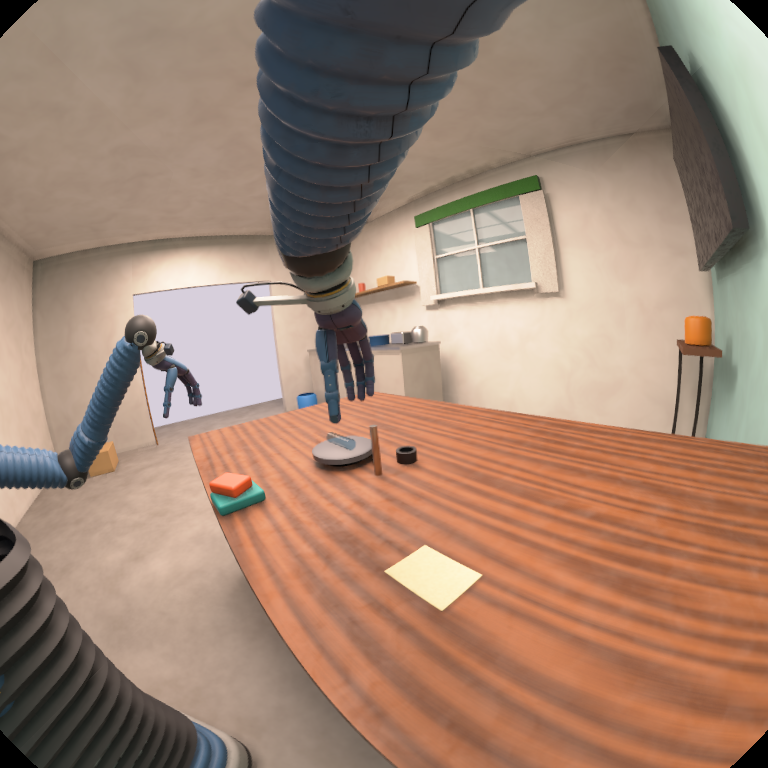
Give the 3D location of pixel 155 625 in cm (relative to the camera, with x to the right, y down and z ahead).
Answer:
(-102.5, 108.3, 82.2)

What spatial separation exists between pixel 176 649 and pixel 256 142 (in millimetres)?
3241

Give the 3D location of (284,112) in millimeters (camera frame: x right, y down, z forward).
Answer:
(-40, -108, 86)

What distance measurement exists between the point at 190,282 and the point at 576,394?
4859 mm

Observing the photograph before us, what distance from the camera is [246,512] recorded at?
0.606 m

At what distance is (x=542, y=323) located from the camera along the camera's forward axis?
2725 millimetres

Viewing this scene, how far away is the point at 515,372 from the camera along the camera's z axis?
3068mm

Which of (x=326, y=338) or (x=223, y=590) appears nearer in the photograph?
(x=326, y=338)

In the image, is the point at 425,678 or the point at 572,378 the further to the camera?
the point at 572,378

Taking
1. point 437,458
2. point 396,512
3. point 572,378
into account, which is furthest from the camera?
point 572,378

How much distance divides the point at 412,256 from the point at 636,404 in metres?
3.139

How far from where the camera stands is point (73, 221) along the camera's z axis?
1.777 metres

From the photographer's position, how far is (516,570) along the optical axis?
1.237ft

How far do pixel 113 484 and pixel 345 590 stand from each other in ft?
10.758

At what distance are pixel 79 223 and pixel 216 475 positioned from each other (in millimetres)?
3616

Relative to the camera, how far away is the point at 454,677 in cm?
22.4

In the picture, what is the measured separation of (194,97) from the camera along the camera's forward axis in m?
1.097

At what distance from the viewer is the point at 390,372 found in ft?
10.862

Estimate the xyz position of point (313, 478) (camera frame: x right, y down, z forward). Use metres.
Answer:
(-0.182, 0.245, 0.768)

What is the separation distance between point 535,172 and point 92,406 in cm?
357.5

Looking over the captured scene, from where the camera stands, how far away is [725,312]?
1.103 metres

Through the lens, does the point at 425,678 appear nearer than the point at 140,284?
Yes

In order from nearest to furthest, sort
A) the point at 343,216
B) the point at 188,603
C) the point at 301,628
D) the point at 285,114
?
1. the point at 285,114
2. the point at 343,216
3. the point at 301,628
4. the point at 188,603
